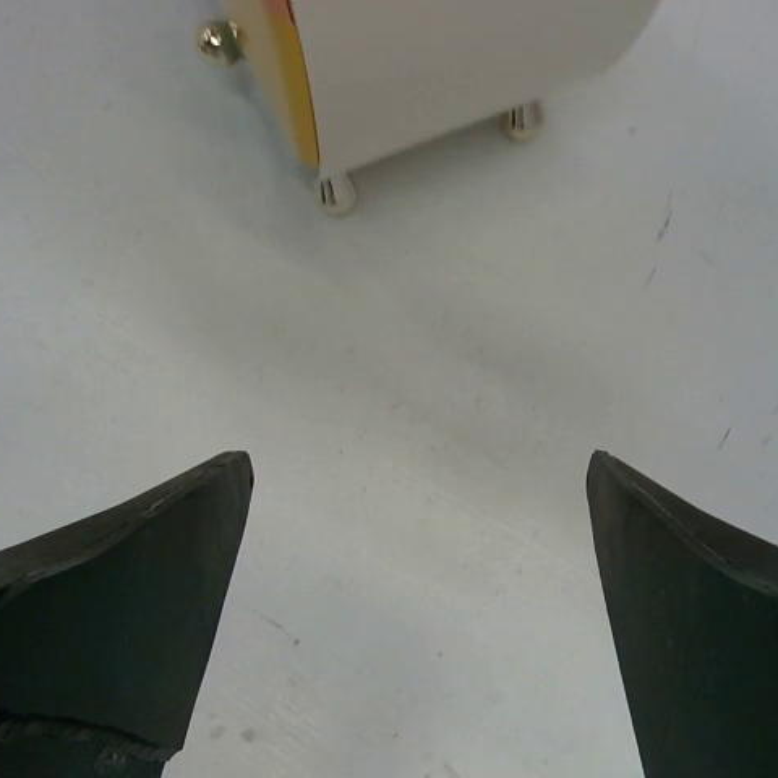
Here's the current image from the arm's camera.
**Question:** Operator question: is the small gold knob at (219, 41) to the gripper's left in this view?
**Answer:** Yes

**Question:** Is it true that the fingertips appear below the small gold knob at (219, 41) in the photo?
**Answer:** Yes.

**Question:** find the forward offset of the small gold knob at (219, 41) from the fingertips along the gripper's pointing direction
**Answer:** It's 10.6in.

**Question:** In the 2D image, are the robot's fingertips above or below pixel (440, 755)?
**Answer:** In the 2D image, the robot's fingertips are above pixel (440, 755).

